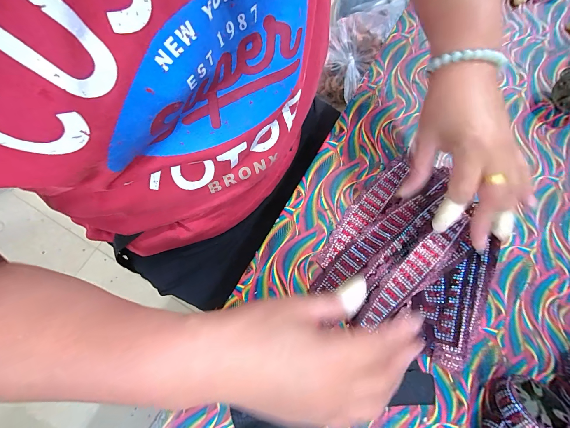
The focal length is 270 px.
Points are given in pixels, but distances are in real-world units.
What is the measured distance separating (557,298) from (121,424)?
3.637 feet

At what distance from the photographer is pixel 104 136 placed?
14.0 centimetres

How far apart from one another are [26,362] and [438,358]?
12.92 inches

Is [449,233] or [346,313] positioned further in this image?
[449,233]

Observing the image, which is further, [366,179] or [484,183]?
[366,179]

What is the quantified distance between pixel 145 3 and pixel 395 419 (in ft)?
1.192

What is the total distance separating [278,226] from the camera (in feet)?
0.993

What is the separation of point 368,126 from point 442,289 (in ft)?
0.664

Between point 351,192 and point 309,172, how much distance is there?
0.054 meters

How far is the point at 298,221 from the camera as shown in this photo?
0.303 metres

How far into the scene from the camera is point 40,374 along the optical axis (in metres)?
0.162

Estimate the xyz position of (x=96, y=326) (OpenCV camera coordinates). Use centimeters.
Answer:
(-12.1, 7.2, 17.2)

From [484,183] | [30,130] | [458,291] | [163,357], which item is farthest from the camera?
[458,291]

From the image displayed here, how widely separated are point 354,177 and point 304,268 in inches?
4.79

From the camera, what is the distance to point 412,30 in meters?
0.376

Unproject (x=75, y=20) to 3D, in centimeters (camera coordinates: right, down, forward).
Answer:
(-8.3, -7.6, 10.7)

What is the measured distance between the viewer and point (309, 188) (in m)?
0.314

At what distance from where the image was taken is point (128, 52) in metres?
0.128

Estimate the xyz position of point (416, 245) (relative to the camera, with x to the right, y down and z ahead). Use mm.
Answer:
(132, 31, 270)

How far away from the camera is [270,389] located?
154 millimetres

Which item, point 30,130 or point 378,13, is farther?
point 378,13

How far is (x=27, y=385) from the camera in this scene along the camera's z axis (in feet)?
0.547

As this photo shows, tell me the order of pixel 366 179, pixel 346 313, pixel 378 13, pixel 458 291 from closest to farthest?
pixel 346 313 < pixel 458 291 < pixel 366 179 < pixel 378 13
